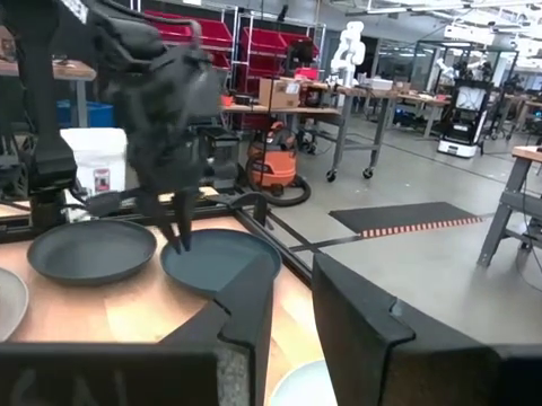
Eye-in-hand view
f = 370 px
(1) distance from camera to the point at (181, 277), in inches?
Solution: approximately 20.7in
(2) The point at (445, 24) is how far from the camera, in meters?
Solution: approximately 5.287m
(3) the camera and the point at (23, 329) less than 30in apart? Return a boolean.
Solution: true
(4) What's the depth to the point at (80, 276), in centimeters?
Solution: approximately 49.9cm
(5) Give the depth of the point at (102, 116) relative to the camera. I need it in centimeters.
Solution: approximately 316.4cm
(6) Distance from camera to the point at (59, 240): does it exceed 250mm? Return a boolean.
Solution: true
